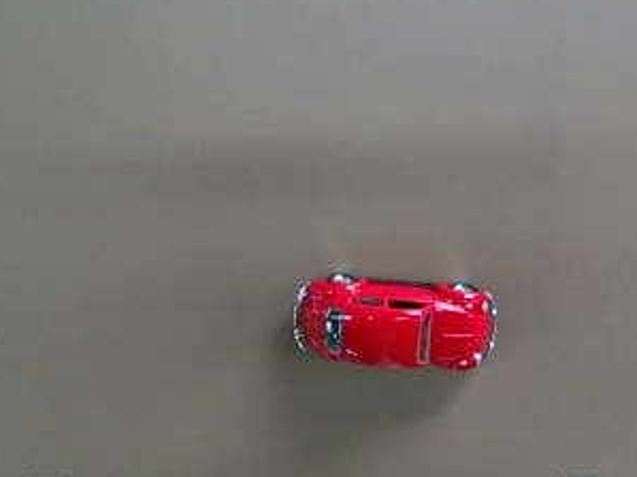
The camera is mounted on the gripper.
Input: Please, the length of the toy seen at <373, 322>, in cm?
Output: 11.1 cm.
Input: Would a 3 cm slot accommodate the toy seen at <373, 322> widthwise? (yes/no)
Output: No.
